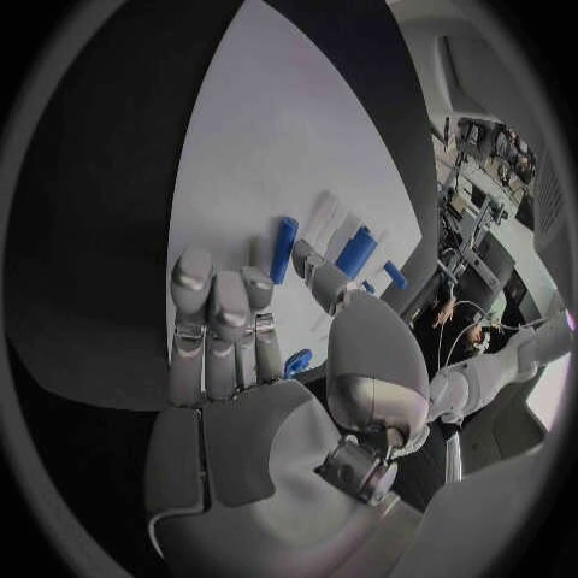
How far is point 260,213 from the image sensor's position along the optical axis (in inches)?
4.68

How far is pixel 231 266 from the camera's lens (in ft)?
0.448

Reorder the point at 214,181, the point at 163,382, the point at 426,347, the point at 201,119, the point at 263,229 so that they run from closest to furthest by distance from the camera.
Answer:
the point at 201,119 < the point at 214,181 < the point at 263,229 < the point at 163,382 < the point at 426,347

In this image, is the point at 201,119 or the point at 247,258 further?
the point at 247,258

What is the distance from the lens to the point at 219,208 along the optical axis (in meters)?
0.104

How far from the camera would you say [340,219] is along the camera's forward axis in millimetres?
151

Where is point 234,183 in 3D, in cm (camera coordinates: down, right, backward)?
(-5.7, -3.4, -9.8)

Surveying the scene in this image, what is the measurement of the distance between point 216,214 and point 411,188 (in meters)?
0.239

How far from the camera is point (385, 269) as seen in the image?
0.235m

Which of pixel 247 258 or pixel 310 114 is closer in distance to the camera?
pixel 310 114

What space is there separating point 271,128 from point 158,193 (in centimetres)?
8.3

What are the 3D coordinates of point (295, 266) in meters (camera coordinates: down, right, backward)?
(-0.014, 0.009, -0.133)

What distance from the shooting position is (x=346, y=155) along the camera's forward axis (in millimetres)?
113

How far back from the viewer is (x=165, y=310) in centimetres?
13.6

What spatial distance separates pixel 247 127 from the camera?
0.079 metres

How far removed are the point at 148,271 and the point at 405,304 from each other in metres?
0.727

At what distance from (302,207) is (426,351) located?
318.8cm
